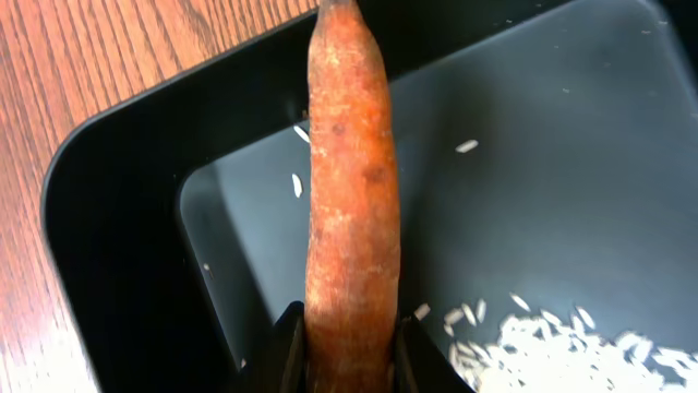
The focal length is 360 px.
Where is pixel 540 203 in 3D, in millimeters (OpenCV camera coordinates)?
(58, 2, 108)

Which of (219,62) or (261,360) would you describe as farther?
(219,62)

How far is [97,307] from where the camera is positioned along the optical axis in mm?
94

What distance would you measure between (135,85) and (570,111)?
150mm

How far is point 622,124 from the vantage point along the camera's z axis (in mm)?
105

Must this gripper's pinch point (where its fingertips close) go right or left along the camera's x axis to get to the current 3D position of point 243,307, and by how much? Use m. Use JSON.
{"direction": "left", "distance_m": 0.036}

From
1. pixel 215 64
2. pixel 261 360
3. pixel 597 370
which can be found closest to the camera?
pixel 261 360

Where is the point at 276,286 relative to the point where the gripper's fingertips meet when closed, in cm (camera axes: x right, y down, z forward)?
(-2.4, -0.3, 2.7)

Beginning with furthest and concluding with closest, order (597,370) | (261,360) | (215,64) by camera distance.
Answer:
(597,370) > (215,64) > (261,360)

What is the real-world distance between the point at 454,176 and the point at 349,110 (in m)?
0.051

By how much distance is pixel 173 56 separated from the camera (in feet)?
0.421

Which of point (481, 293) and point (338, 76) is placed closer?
point (338, 76)

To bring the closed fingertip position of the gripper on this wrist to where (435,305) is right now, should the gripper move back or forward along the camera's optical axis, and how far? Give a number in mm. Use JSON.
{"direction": "forward", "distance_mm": 18}

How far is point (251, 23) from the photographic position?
0.403ft

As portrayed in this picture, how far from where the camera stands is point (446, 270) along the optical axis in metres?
0.113

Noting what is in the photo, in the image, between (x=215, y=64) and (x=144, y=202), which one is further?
(x=144, y=202)

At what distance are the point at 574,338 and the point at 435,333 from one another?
4.1 centimetres

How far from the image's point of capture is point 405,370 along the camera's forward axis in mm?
65

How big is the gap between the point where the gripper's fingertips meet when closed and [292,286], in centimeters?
3.2

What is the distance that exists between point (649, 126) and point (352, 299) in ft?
0.334

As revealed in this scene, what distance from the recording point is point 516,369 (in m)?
0.108

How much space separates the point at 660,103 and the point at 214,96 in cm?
12.8

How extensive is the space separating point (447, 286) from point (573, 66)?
7.8cm

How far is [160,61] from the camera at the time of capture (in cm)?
12.9

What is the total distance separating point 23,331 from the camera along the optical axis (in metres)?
0.141

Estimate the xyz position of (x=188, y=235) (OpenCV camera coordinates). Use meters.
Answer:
(-0.058, 0.014, 0.127)

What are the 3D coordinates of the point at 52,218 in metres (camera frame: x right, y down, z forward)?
(-0.076, 0.005, 0.090)
